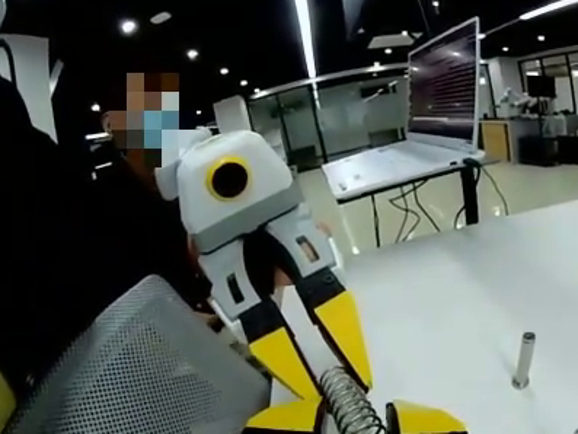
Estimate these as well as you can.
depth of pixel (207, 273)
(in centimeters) 19.2 centimetres
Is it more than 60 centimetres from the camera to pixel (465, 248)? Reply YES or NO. NO
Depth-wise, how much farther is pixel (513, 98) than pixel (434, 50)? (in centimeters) 343.3 centimetres
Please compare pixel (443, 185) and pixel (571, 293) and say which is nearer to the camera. Pixel (571, 293)
